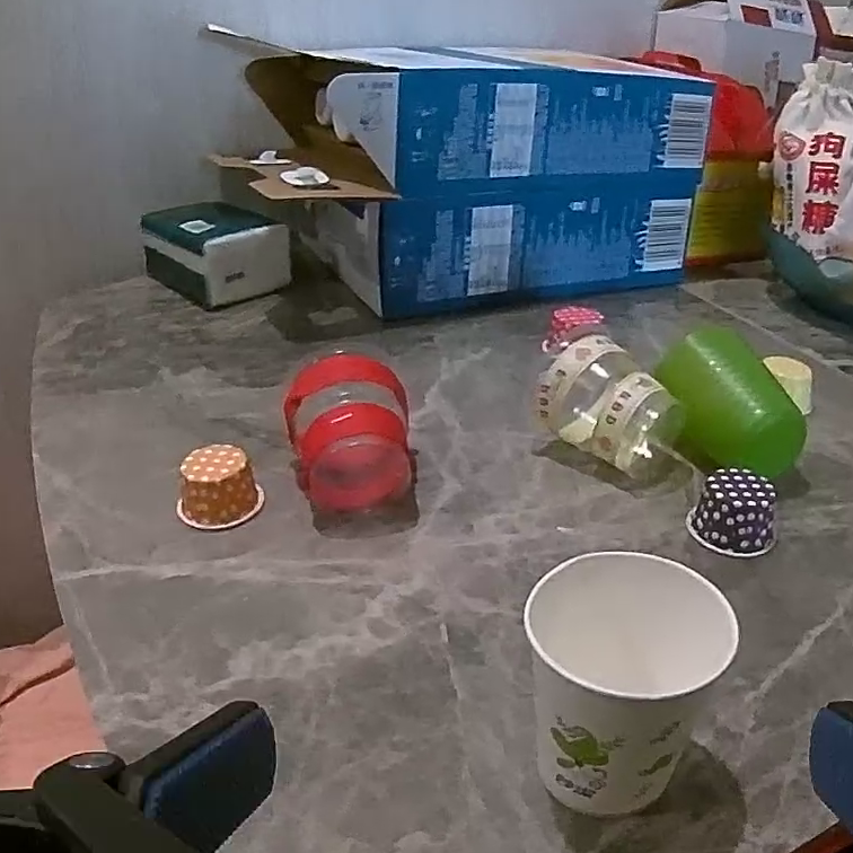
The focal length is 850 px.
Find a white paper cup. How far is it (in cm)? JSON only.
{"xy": [631, 635], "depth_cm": 30.7}
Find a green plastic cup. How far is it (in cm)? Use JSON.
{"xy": [744, 422], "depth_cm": 47.2}
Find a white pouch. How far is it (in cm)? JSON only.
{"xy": [825, 147], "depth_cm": 67.1}
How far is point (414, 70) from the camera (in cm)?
54.4
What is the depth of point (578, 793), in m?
0.295
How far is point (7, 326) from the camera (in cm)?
69.4
